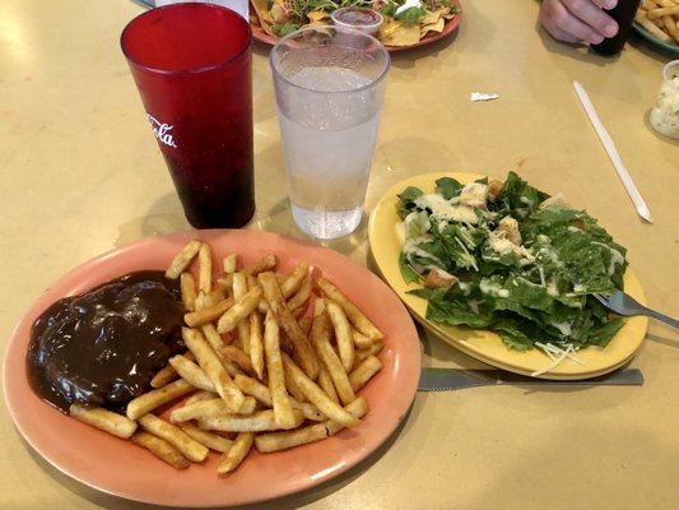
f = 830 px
distance camera to the white plastic straw:
83.0 cm
true length of the brown gravy:
11.9 cm
the clear drinking glass real-world length:
16.7 cm
width (the french fries near (249, 367)):
15.1 cm
gripper opening for the clear drinking glass:
7.7 cm
sensor-to-french fries near (249, 367) distance:
56.8 cm
